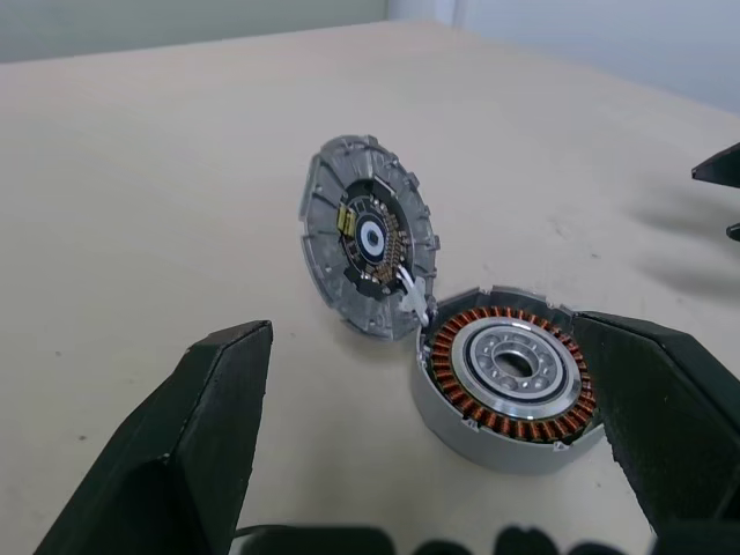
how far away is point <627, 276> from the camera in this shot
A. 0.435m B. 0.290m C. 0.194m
B.
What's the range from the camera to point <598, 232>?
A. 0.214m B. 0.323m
B.
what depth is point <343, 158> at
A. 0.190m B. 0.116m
A.
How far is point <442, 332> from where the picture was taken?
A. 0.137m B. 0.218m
B.
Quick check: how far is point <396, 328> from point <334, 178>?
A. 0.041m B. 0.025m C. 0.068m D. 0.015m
C.
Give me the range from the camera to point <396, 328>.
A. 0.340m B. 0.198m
B.
